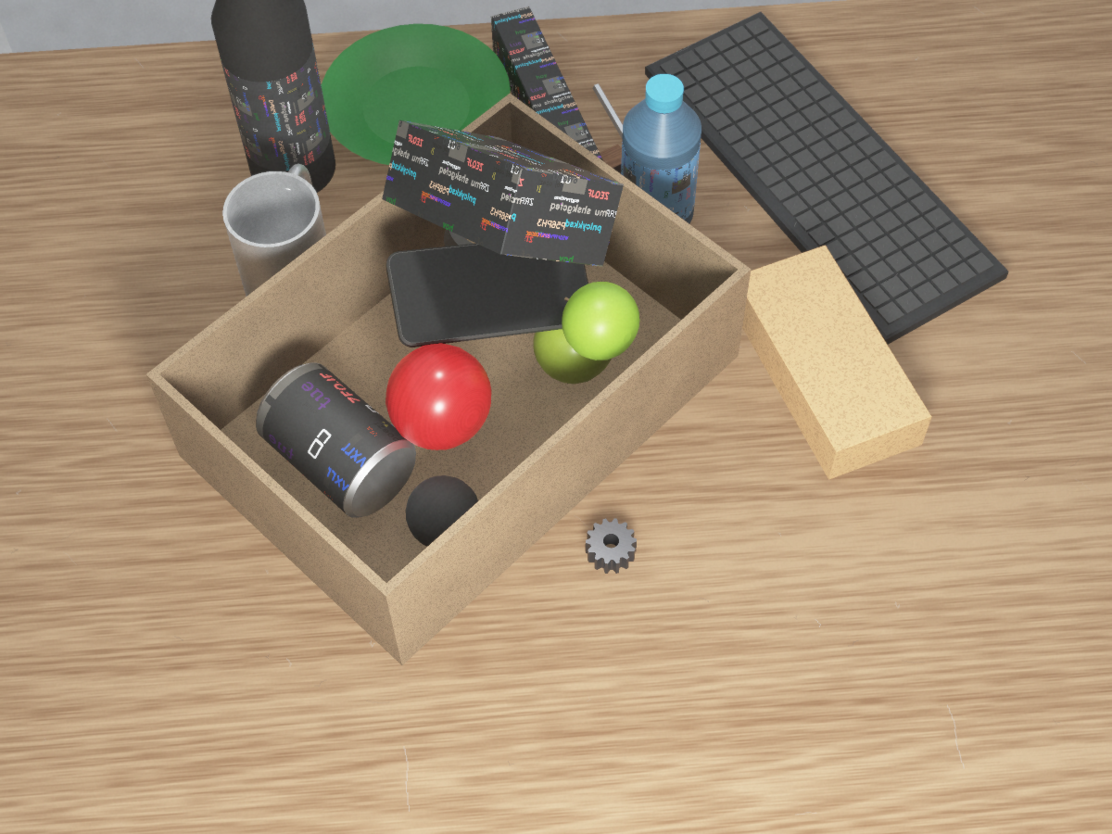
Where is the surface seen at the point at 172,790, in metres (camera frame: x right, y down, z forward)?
(-0.273, 0.266, 1.176)

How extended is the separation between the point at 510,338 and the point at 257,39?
0.312 meters

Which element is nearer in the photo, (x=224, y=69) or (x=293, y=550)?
(x=293, y=550)

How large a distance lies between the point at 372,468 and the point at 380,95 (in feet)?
1.433

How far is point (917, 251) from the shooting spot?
1396mm

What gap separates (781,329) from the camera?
1.322m

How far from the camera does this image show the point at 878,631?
123.4 centimetres

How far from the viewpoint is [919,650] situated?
1.225 m

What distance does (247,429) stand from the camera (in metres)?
1.328

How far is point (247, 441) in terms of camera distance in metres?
1.323

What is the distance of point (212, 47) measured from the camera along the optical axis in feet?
5.089

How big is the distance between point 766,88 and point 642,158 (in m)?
0.215

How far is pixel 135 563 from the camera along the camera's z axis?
4.167 ft

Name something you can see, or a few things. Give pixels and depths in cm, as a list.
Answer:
- ball [437,506]: 122.7 cm

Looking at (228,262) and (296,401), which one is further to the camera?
(228,262)

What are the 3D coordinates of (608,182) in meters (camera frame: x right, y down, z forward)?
(0.038, -0.172, 1.207)

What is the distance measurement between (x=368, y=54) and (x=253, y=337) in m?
0.370
